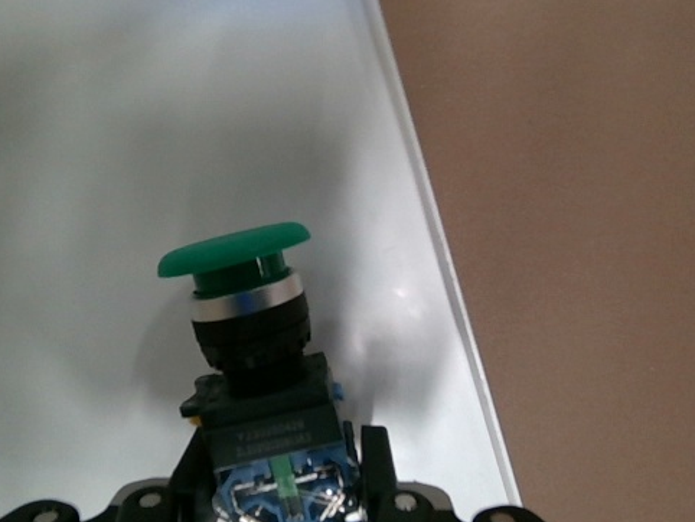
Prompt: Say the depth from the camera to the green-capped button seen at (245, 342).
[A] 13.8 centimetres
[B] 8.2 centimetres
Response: A

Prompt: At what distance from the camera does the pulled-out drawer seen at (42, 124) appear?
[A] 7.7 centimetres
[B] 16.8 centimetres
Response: B

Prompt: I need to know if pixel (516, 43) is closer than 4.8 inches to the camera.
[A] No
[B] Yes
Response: A

